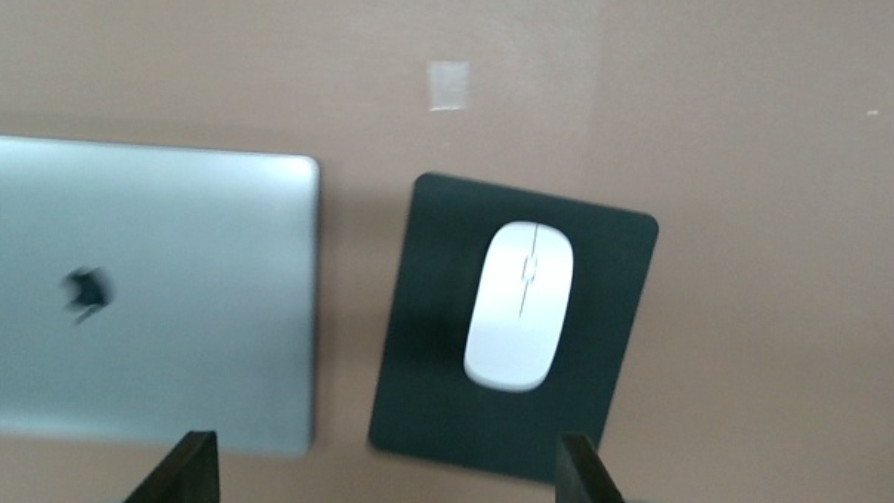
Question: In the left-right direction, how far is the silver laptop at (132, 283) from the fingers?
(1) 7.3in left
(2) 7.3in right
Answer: (1)

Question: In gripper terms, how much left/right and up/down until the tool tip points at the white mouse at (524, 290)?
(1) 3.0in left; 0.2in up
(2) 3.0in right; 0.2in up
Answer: (2)

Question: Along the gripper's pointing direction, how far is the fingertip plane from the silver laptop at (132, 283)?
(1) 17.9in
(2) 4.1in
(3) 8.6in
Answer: (3)

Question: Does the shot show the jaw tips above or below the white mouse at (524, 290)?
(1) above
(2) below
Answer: (2)

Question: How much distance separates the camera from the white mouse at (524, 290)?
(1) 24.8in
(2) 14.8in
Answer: (2)

